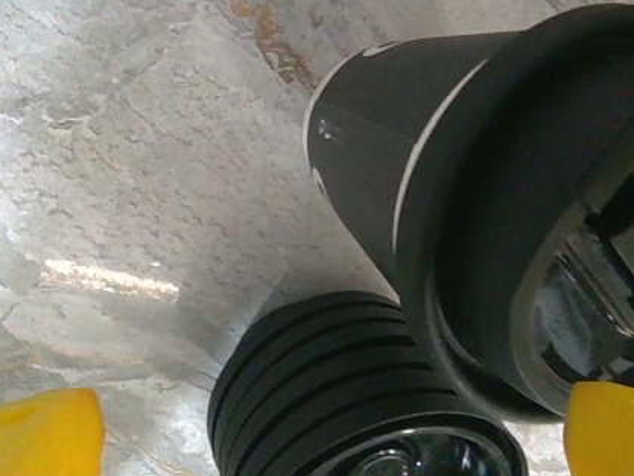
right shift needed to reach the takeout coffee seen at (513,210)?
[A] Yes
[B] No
A

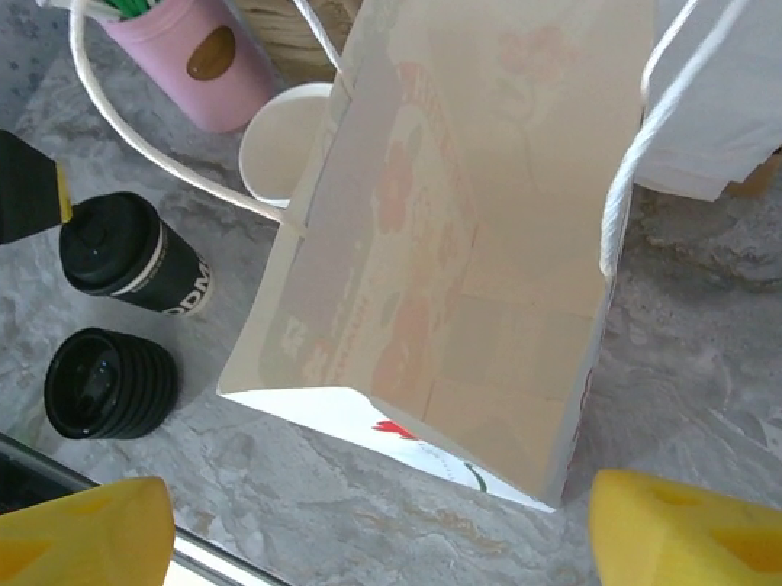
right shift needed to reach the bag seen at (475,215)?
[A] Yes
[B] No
A

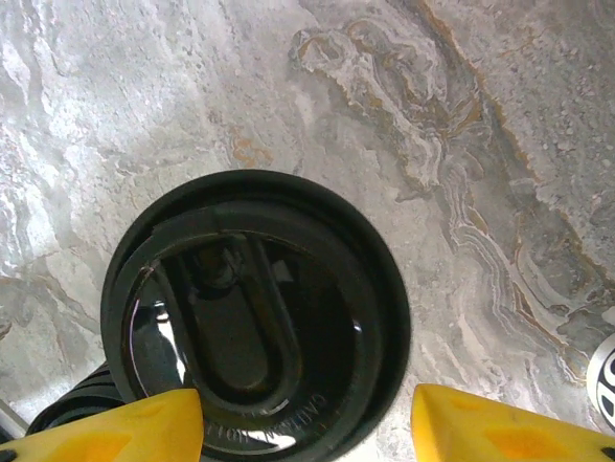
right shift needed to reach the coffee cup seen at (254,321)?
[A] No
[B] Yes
A

